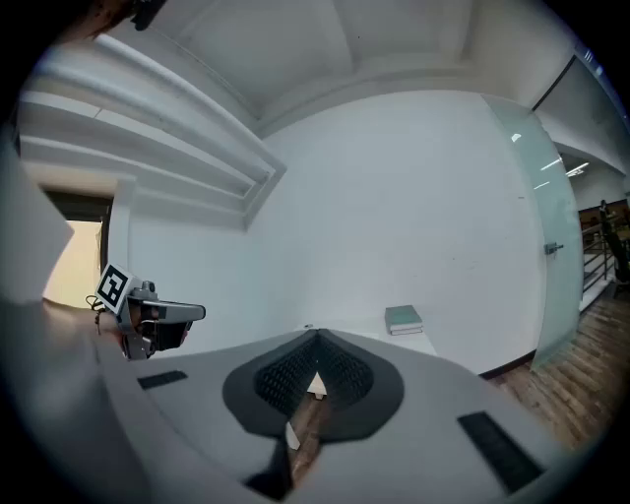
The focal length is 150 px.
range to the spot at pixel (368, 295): 95cm.
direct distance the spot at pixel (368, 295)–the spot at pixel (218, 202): 141cm.
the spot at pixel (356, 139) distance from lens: 96cm.
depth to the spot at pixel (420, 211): 83cm.
